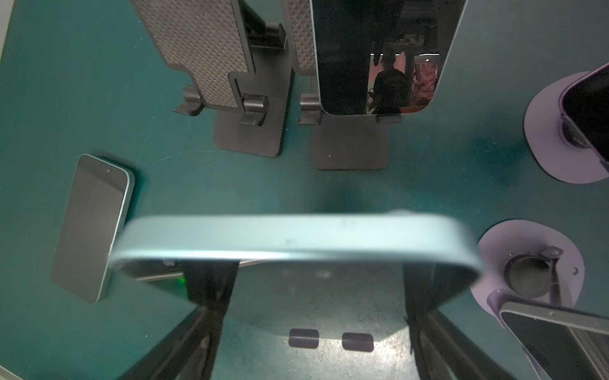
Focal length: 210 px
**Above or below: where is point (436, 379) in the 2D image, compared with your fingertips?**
below

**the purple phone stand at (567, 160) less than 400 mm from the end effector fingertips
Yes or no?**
yes

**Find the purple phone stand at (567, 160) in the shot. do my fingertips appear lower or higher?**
lower

